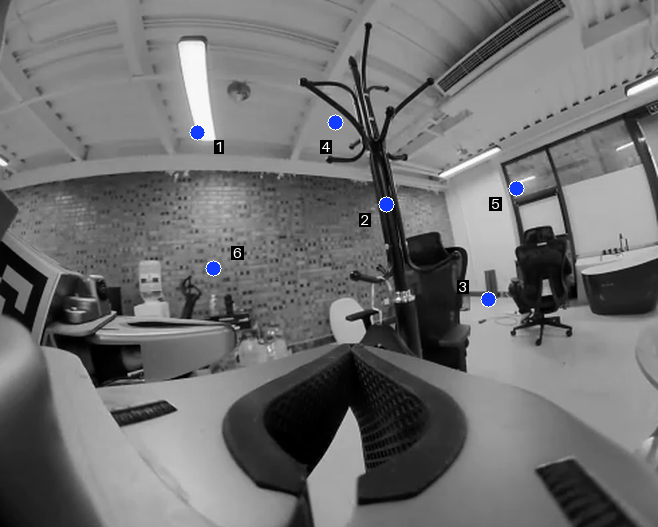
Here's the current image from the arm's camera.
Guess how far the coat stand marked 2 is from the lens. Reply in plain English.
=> The depth is 74 cm.
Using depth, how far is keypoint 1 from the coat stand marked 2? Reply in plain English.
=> Somewhere around 412 cm.
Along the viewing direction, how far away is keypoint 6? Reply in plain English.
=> It's 409 cm away.
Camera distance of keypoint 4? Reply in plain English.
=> Around 408 cm.
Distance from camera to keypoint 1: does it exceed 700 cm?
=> No
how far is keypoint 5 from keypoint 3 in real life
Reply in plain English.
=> About 413 cm apart.
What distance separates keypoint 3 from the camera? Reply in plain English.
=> 590 cm from the camera.
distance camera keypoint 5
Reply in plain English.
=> That's 508 cm.
